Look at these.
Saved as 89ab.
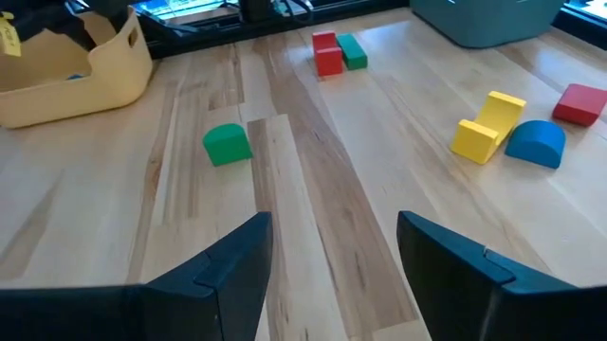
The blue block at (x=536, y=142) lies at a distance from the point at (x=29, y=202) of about 44.3 centimetres.
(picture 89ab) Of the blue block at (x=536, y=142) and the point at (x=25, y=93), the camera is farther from the point at (x=25, y=93).
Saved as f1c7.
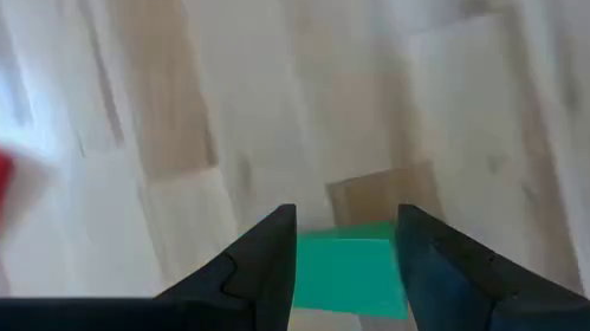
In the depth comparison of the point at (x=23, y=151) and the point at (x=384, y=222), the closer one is the point at (x=384, y=222).
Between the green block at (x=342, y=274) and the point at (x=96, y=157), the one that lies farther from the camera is the point at (x=96, y=157).
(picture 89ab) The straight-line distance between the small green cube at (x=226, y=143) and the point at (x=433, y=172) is 17.8 centimetres.
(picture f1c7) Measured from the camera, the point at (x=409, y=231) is 9.2 centimetres away.
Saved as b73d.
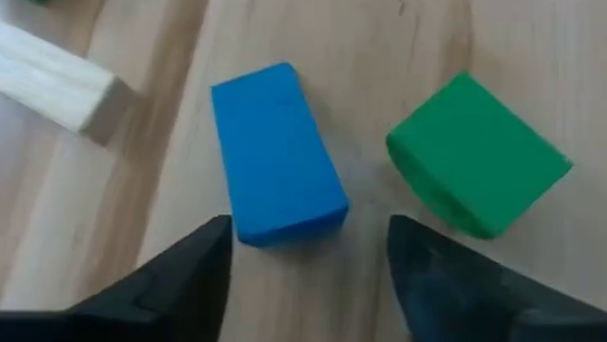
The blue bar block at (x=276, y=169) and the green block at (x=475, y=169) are 5.4 centimetres apart.
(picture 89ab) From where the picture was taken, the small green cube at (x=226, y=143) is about 27.3 centimetres away.
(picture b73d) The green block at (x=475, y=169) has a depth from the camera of 10.9 centimetres.
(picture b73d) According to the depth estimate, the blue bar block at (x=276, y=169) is 11.2 centimetres from the camera.
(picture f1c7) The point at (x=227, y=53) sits 16.2 centimetres from the camera.
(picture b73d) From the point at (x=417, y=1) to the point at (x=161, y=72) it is 9.9 centimetres.
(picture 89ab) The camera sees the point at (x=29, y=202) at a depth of 28.7 centimetres.
